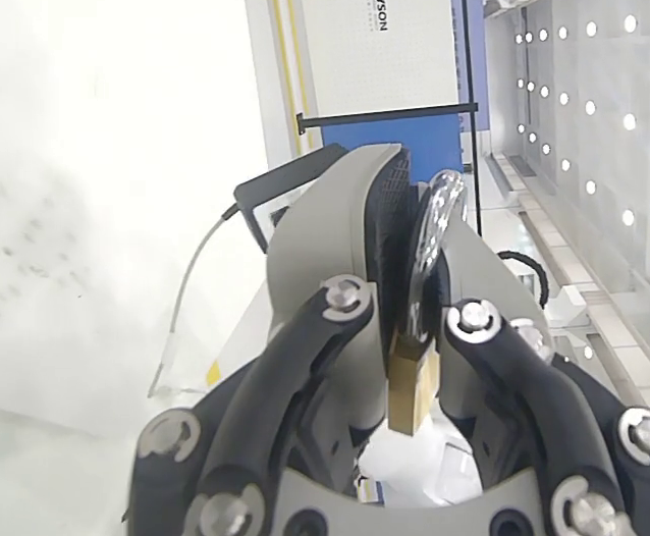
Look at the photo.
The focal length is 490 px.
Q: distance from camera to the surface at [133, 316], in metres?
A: 0.420
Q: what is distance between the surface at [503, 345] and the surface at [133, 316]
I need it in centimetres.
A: 37.9
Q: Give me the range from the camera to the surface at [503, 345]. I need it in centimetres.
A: 8.7
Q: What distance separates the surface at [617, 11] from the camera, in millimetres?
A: 6094
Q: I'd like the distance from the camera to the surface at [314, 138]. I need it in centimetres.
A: 315.5
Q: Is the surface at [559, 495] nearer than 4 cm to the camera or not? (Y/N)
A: N
